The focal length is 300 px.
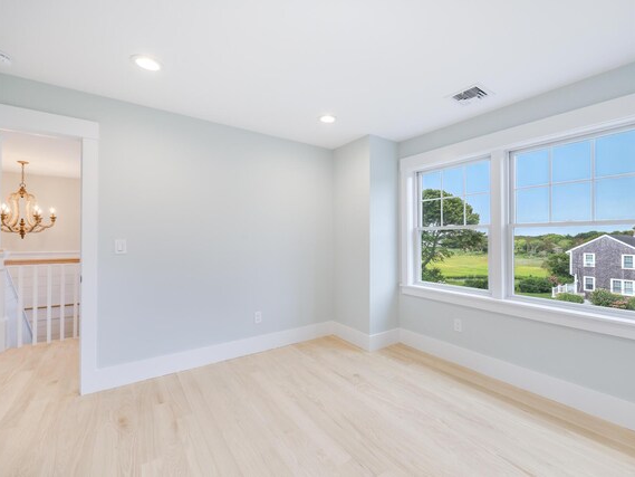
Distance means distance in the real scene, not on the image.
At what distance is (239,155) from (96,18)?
64.5 inches

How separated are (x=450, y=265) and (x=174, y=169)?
2.98 metres

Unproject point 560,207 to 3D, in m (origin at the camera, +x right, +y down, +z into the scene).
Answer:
(1.99, -0.25, 2.34)

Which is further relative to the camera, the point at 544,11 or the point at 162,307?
the point at 162,307

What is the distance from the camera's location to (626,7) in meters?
1.46

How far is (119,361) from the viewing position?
2662mm

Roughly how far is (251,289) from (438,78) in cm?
264

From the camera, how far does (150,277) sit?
2.79 m

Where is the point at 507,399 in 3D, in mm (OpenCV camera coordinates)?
(1492, 1259, 2275)

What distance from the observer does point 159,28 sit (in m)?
1.75

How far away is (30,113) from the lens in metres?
2.34

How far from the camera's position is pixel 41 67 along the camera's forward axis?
219cm

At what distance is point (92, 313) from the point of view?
8.32 feet

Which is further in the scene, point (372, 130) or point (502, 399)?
point (372, 130)

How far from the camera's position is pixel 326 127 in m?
3.19

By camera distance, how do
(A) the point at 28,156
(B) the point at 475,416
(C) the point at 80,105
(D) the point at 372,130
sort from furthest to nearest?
(A) the point at 28,156, (D) the point at 372,130, (C) the point at 80,105, (B) the point at 475,416

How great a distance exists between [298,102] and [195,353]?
254cm

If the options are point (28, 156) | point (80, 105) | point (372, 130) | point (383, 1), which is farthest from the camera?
point (28, 156)

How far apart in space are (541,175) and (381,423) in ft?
7.81

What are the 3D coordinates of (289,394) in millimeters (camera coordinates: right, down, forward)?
(-216, 1261, 2444)

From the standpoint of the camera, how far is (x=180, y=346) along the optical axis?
2934mm

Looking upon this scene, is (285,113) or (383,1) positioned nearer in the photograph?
(383,1)

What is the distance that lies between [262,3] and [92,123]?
1855 millimetres
